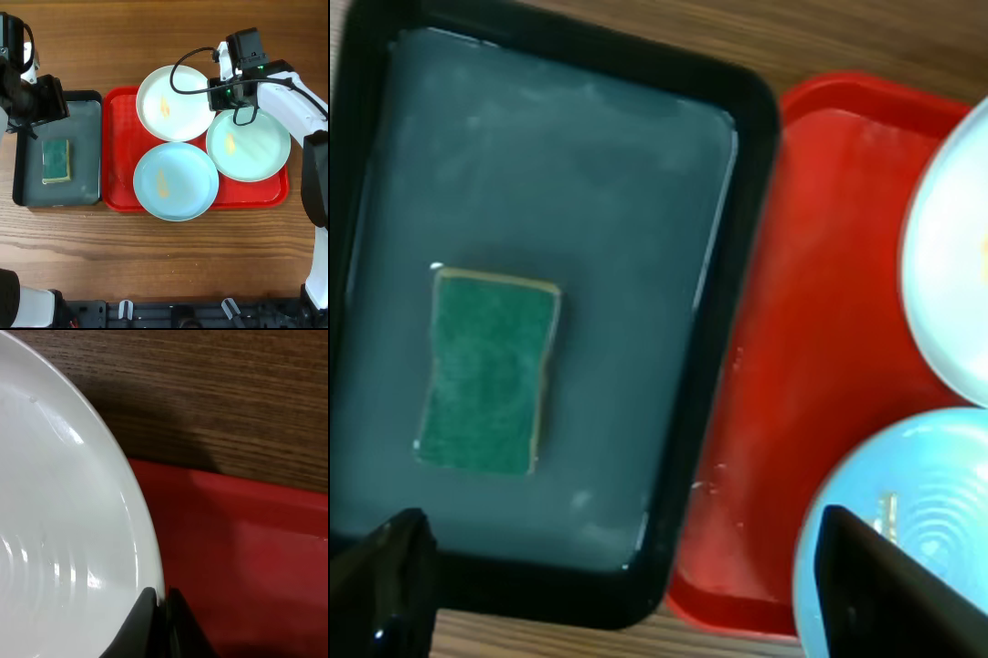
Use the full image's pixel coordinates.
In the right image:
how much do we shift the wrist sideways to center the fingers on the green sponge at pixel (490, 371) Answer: left 0.062 meters
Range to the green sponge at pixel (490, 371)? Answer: 0.272 meters
